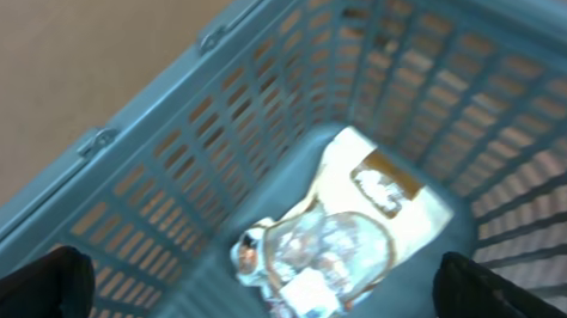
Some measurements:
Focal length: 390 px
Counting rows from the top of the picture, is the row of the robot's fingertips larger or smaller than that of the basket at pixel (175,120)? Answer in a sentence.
The row number is larger for the robot's fingertips.
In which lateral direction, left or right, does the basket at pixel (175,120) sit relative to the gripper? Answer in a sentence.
The basket at pixel (175,120) is positioned to the gripper's left.
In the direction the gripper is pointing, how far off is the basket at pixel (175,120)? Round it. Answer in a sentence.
Depth-wise, along the approach, the basket at pixel (175,120) lies in front of the fingers by 18 cm.
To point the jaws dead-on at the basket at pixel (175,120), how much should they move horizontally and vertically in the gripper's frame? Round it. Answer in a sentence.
Aligning the claw with the basket at pixel (175,120) in the end effector's frame takes 6 cm to the left and 4 cm down.
